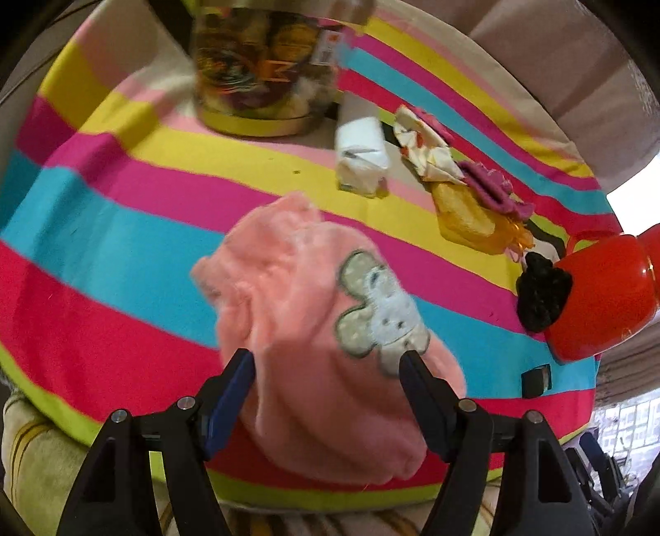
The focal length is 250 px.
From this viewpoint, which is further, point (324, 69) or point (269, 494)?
point (324, 69)

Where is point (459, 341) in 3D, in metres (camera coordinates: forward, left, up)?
(0.168, -0.100, -0.043)

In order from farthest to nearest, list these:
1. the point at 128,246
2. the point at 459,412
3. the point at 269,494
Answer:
the point at 128,246
the point at 269,494
the point at 459,412

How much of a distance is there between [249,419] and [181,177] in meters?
0.16

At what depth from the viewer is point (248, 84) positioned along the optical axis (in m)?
0.13

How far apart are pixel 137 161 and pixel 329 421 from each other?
8.56 inches

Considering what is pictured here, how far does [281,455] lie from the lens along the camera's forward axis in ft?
0.34

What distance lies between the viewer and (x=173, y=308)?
11.9 cm

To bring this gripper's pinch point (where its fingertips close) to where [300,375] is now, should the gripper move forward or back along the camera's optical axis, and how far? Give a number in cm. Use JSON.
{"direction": "back", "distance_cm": 2.3}

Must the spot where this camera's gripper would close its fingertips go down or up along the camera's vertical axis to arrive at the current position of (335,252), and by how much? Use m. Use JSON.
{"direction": "up", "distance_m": 0.050}

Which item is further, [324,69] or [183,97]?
[183,97]

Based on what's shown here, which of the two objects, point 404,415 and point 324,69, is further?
point 324,69

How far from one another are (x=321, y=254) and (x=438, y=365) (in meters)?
0.10

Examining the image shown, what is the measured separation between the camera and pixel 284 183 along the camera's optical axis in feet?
0.56

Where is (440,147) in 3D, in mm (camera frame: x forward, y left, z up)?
(196, -107, 127)

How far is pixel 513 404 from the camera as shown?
16.5 cm

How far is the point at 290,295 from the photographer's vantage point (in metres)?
0.11

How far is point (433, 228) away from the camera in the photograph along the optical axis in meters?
0.20

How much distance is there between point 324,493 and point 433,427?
8.5 centimetres

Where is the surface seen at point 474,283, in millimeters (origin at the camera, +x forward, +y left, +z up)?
(196, -129, 0)

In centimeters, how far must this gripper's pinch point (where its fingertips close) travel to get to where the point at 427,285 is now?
9.4

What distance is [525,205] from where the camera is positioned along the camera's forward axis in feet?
0.76

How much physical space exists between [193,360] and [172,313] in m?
0.03

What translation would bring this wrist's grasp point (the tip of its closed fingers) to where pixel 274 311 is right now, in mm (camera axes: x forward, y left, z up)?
(-18, 23, 22)

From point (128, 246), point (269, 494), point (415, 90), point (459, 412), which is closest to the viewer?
point (459, 412)

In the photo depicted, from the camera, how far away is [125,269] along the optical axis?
11.5cm

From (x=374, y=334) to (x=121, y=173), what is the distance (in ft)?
0.67
